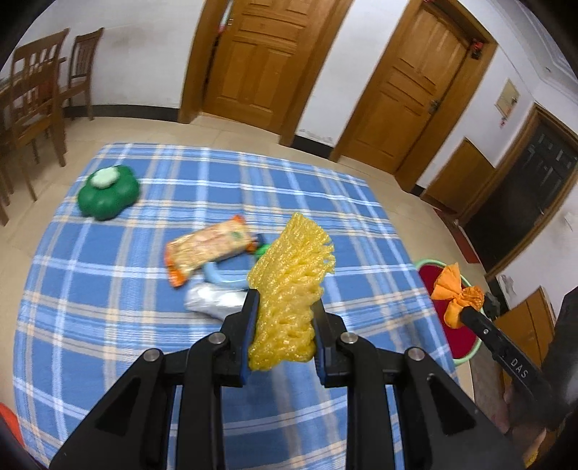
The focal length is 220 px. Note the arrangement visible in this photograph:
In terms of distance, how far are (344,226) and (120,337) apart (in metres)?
0.32

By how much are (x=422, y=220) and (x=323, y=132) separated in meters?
1.18

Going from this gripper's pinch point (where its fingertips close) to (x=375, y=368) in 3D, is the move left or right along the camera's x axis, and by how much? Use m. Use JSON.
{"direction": "right", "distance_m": 0.029}

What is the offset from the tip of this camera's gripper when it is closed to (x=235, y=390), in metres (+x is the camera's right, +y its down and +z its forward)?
(-0.042, 0.090, 0.019)

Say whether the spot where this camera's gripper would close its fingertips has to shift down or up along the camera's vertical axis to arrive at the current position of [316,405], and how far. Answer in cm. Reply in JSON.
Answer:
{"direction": "down", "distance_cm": 11.6}

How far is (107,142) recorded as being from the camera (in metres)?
1.10

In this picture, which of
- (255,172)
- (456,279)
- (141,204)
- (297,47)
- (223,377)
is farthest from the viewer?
(297,47)

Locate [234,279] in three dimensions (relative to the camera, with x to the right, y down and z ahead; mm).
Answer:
(-50, 39, 207)

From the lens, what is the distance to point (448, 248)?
164.4 cm

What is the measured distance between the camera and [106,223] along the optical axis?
7.87 inches

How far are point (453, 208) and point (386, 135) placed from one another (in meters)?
1.29

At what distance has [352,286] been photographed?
0.861ft

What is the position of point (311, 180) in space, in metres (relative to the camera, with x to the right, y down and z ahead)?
(0.047, -0.107, 0.395)

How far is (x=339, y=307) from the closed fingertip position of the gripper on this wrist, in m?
0.13

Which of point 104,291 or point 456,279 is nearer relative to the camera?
point 104,291

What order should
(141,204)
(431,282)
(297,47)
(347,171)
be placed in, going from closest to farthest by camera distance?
(141,204) → (431,282) → (297,47) → (347,171)

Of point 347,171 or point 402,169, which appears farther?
point 402,169

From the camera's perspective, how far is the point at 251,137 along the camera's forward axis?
1647 mm

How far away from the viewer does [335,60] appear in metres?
1.17

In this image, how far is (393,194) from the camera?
1862 millimetres

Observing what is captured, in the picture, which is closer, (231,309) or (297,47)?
(231,309)

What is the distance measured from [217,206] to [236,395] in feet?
0.72

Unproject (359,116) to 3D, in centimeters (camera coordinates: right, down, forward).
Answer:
(58.4, -97.5, 151.1)

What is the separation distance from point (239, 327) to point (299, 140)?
180.6cm

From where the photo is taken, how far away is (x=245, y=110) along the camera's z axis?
5.590 feet

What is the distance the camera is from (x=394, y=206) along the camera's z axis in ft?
5.57

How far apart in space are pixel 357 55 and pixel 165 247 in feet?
5.65
